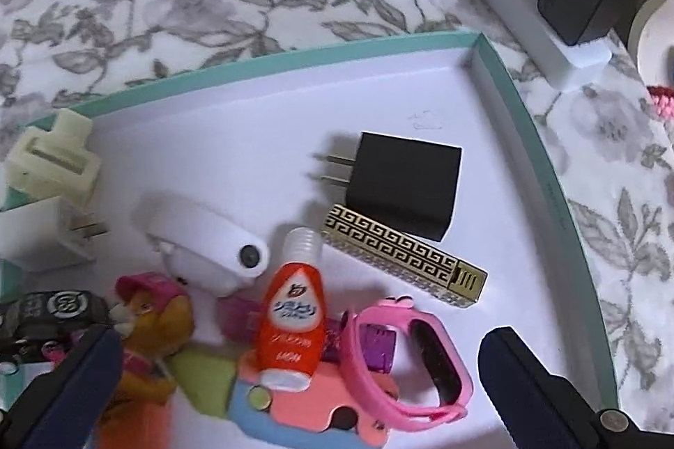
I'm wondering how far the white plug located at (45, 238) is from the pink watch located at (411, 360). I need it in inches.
I get 7.4 inches.

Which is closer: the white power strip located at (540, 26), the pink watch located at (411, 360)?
That's the pink watch.

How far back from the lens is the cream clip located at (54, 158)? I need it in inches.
8.4 inches from the camera.

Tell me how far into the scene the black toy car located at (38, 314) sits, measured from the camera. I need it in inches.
About 6.5 inches from the camera.

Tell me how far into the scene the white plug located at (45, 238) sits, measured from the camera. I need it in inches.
Looks like 7.4 inches.

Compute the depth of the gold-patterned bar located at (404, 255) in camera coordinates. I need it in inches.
That's 7.5 inches.

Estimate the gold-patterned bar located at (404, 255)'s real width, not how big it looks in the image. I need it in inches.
0.8 inches, roughly.

